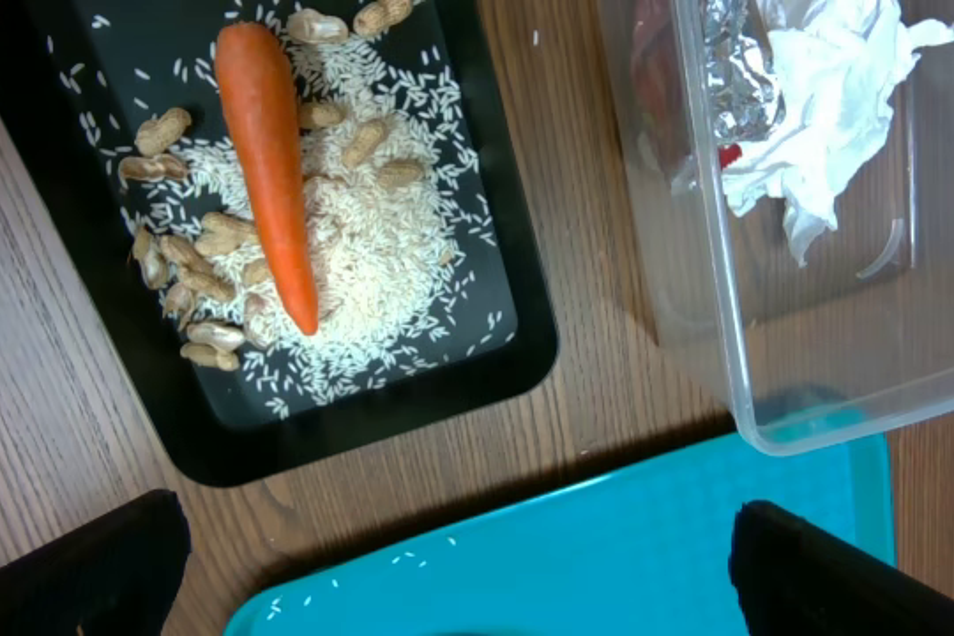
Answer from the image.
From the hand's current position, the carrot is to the left.
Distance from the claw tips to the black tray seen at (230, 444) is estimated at 23.2cm.
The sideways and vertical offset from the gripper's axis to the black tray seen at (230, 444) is 11.8cm left and 11.4cm down.
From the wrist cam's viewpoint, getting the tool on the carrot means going up.
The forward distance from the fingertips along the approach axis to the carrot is 17.8cm.
